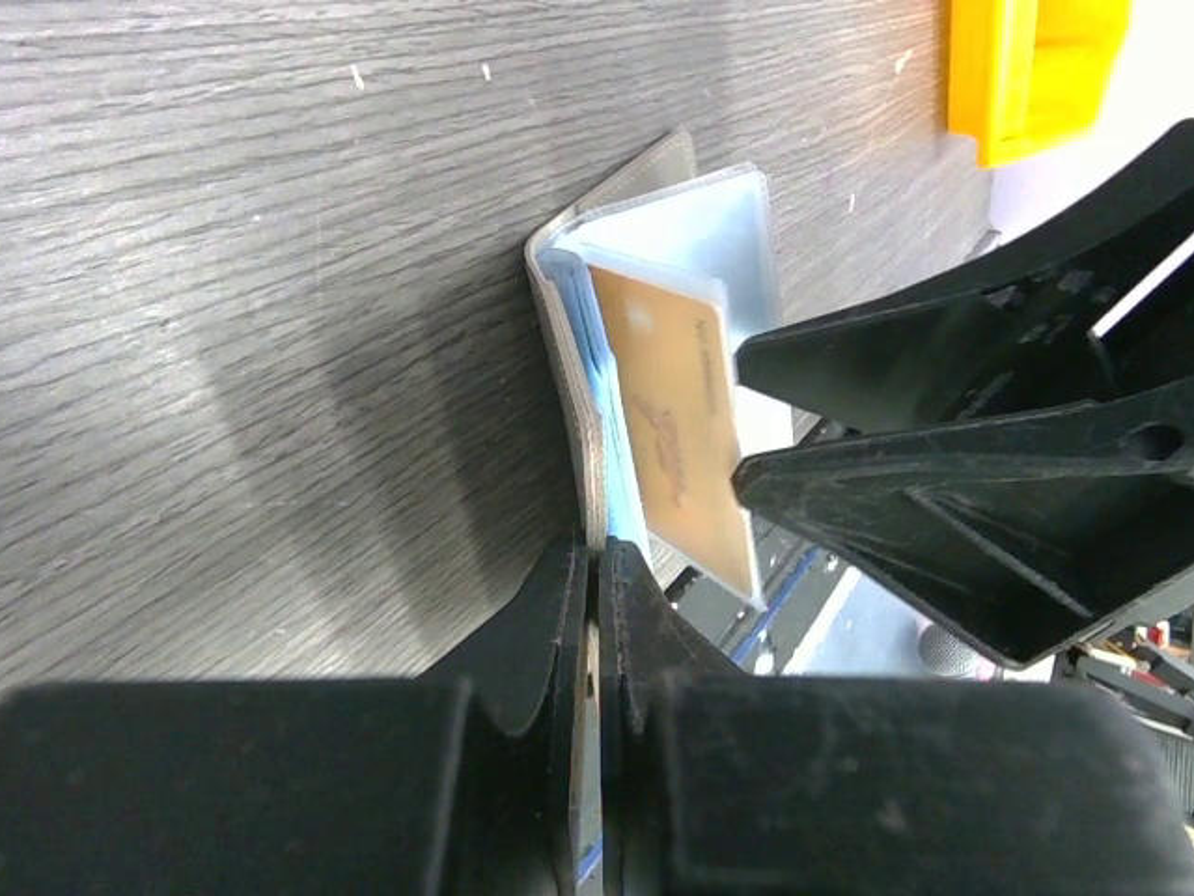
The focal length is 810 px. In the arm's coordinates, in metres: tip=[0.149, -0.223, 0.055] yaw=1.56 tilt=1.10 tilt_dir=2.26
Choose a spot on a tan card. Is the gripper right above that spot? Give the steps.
Tan card: at (665, 325)
Spot straight below the gripper: (411, 504)
Error right in the image ≈ 0.043 m
Error up in the image ≈ 0.037 m
Image right, in the arm's axes = (cos(yaw), sin(yaw)) = (cos(1.56), sin(1.56)) = (0.011, 1.000)
Image up, in the arm's axes = (-sin(yaw), cos(yaw)) = (-1.000, 0.011)
Move = error right × image right + error up × image up = 0.043 × (0.011, 1.000) + 0.037 × (-1.000, 0.011) = (-0.037, 0.043) m
New position = tip + move = (0.149, -0.223) + (-0.037, 0.043) = (0.112, -0.180) m
Distance to move = √((-0.037)² + 0.043²) = 0.057 m
Lined up (within 0.02 m)? 0.057 ≥ 0.02, so no
